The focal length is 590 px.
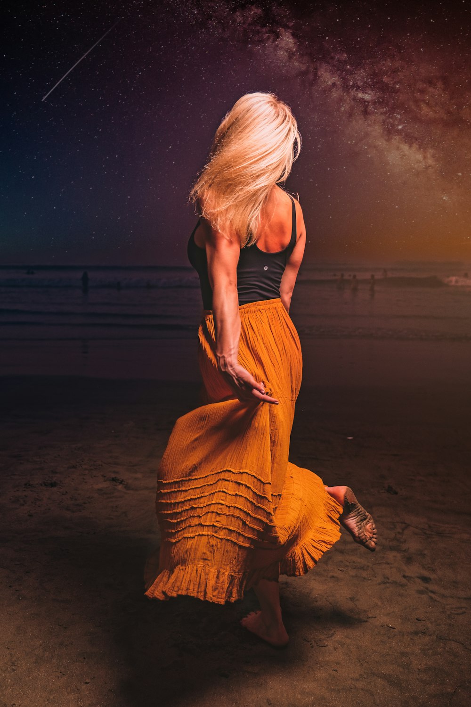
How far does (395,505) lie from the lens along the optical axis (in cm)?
368

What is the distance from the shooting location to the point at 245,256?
2.01m

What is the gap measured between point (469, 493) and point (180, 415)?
3.06 m

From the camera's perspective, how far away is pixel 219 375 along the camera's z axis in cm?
204

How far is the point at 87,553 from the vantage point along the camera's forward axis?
2.97 metres

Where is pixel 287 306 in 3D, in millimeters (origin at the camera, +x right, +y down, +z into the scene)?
(201, -181, 2271)

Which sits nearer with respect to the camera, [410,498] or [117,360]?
[410,498]

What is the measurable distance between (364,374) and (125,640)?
7390 millimetres

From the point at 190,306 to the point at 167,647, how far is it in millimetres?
19221

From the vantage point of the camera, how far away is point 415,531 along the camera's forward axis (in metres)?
3.30

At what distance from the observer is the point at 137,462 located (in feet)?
14.6

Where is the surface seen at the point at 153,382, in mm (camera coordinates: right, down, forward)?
(-1142, 398, 8219)

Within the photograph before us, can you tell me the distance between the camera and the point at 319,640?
2.30 metres

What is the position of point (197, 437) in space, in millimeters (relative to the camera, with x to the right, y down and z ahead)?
(-132, 292, 2051)

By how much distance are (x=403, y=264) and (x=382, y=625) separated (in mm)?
24718

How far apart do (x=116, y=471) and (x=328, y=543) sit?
2.38m

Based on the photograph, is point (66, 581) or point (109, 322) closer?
point (66, 581)

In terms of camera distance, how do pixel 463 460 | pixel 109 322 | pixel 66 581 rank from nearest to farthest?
pixel 66 581, pixel 463 460, pixel 109 322

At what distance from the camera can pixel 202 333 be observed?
82.2 inches

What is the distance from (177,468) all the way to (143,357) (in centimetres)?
887

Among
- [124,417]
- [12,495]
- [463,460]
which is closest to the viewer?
[12,495]

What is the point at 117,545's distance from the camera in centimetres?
308

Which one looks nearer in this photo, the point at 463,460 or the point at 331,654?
the point at 331,654
